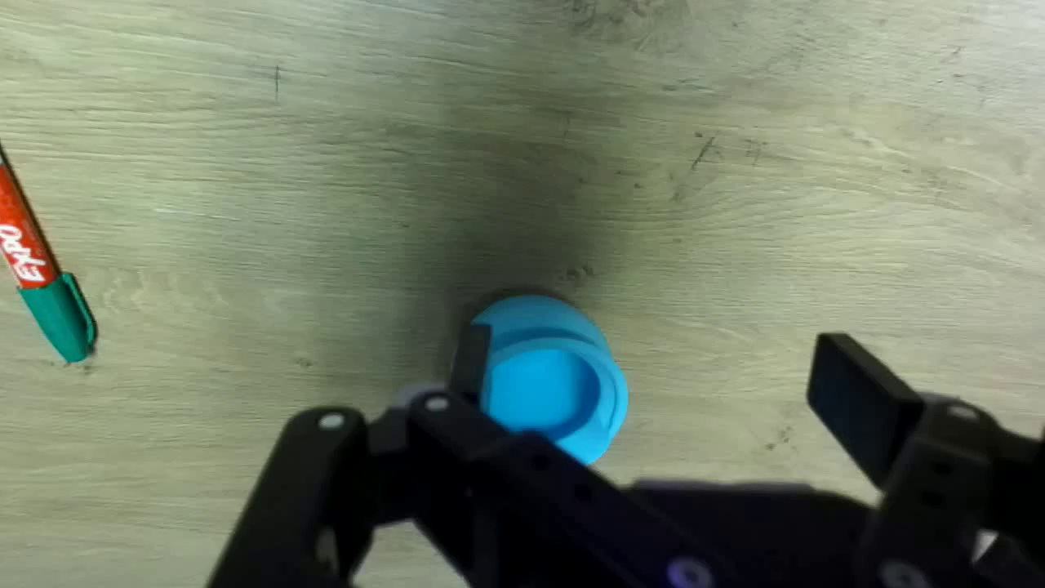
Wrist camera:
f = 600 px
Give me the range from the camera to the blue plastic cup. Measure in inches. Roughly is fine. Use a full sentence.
The range from the camera to the blue plastic cup is 14 in.

